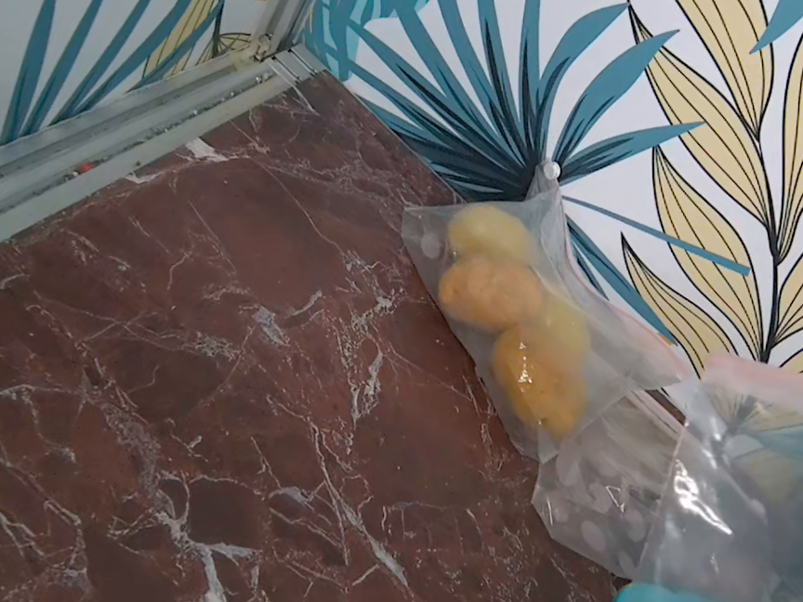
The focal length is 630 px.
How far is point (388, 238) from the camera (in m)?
0.570
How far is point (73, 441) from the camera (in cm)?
33.4
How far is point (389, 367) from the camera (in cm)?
48.8
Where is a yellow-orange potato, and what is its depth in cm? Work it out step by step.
Pixel: (491, 291)
Opposite edges: (440, 280), (541, 307)
Apparent size = √((541 − 440)² + (307 − 280)²) = 105 px
Actual size ≈ 9.1 cm
Distance from the camera = focal length × actual size / apparent size = 630 × 9.1 / 105 = 54.6 cm
